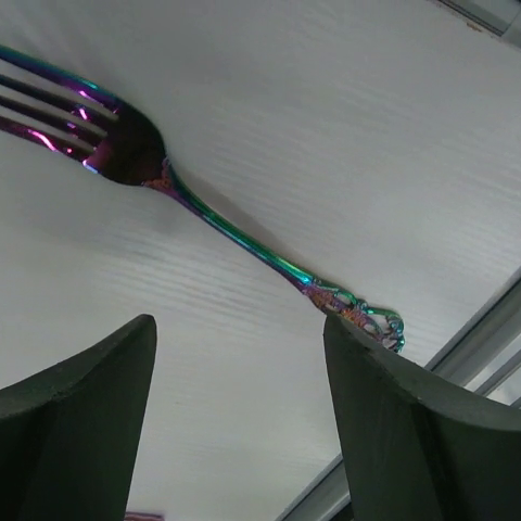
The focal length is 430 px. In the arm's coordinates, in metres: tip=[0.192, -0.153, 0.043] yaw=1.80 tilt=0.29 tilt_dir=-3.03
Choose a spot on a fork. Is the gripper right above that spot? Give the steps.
Fork: at (109, 136)
Where the gripper would land: (237, 267)
Error right in the image ≈ -0.042 m
Error up in the image ≈ 0.057 m
Image right, in the arm's axes = (cos(yaw), sin(yaw)) = (cos(1.80), sin(1.80)) = (-0.227, 0.974)
Image up, in the arm's axes = (-sin(yaw), cos(yaw)) = (-0.974, -0.227)
Move = error right × image right + error up × image up = -0.042 × (-0.227, 0.974) + 0.057 × (-0.974, -0.227) = (-0.046, -0.054) m
Goal = tip + move = (0.192, -0.153) + (-0.046, -0.054) = (0.146, -0.207) m
Distance to move = √((-0.046)² + (-0.054)²) = 0.071 m
Lined up (within 0.02 m)? 0.071 ≥ 0.02, so no
